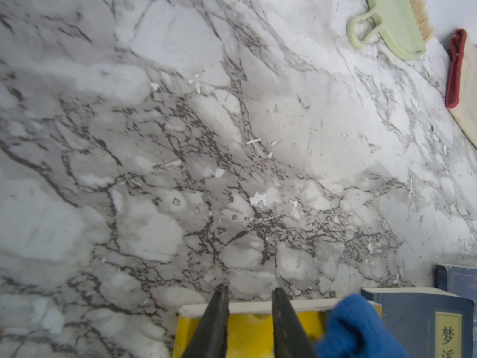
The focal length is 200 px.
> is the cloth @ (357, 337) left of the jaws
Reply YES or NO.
NO
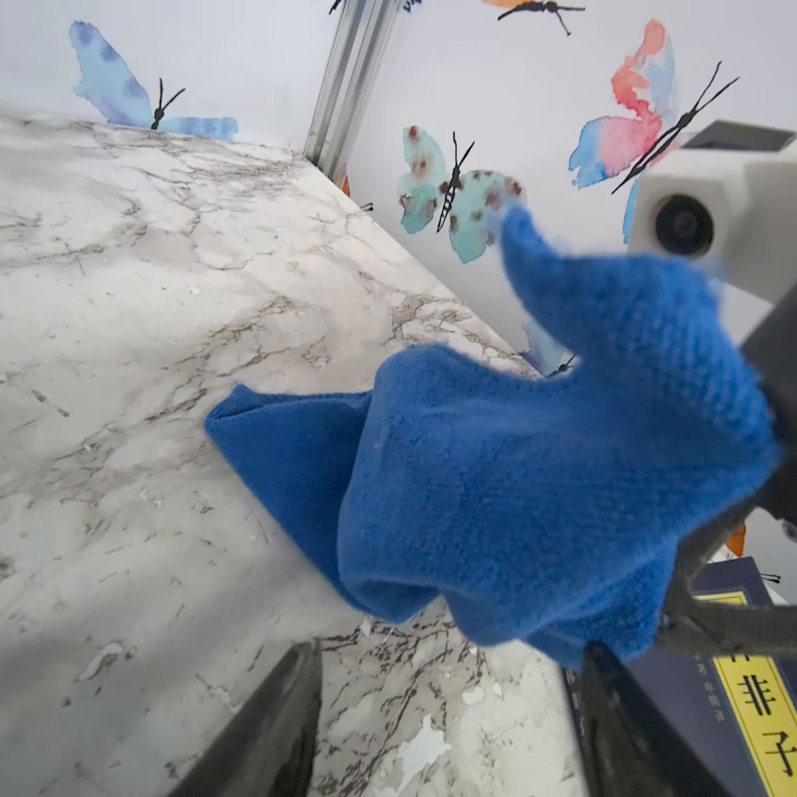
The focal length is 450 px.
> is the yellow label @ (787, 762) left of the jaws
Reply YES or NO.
NO
